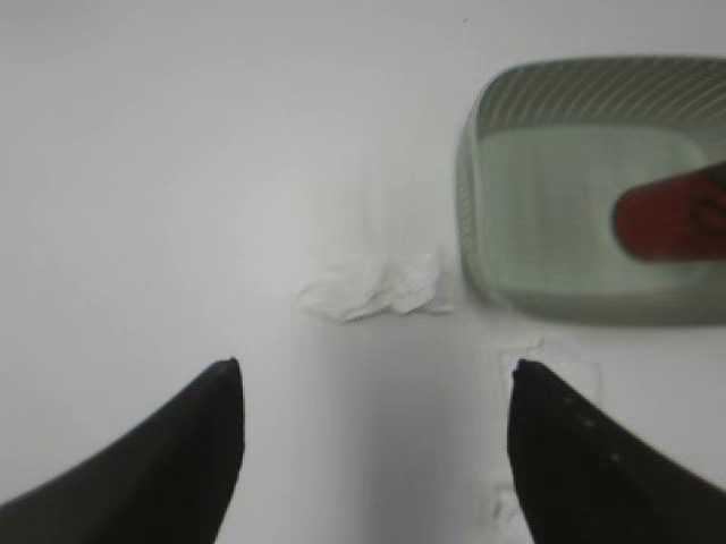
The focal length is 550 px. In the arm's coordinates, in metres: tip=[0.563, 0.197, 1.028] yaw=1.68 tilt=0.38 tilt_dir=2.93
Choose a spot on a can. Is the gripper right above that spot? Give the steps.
Can: pixel (675, 221)
Going straight down, the gripper lands at: (321, 305)
Gap right in the picture ~ 0.210 m
Gap up in the picture ~ 0.058 m
Picture right, in the arm's axes = (cos(yaw), sin(yaw)) = (cos(1.68), sin(1.68)) = (-0.109, 0.994)
Picture up, in the arm's axes = (-sin(yaw), cos(yaw)) = (-0.994, -0.109)
Move = gap right * picture right + gap up * picture up = 0.210 * (-0.109, 0.994) + 0.058 * (-0.994, -0.109) = (-0.081, 0.202) m
Goal = tip + move = (0.563, 0.197) + (-0.081, 0.202) = (0.482, 0.399) m
Length of the move = sqrt((-0.081)**2 + 0.202**2) = 0.218 m
Lined up (within 0.02 m)? 0.218 >= 0.02, so no
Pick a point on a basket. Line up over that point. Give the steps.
Basket: pixel (477, 226)
Going straight down, the gripper lands at: (321, 305)
Gap right in the picture ~ 0.107 m
Gap up in the picture ~ 0.057 m
Picture right, in the arm's axes = (cos(yaw), sin(yaw)) = (cos(1.68), sin(1.68)) = (-0.109, 0.994)
Picture up, in the arm's axes = (-sin(yaw), cos(yaw)) = (-0.994, -0.109)
Move = gap right * picture right + gap up * picture up = 0.107 * (-0.109, 0.994) + 0.057 * (-0.994, -0.109) = (-0.068, 0.100) m
Goal = tip + move = (0.563, 0.197) + (-0.068, 0.100) = (0.495, 0.297) m
Length of the move = sqrt((-0.068)**2 + 0.100**2) = 0.121 m
Lined up before moving (within 0.02 m)? 0.121 >= 0.02, so no
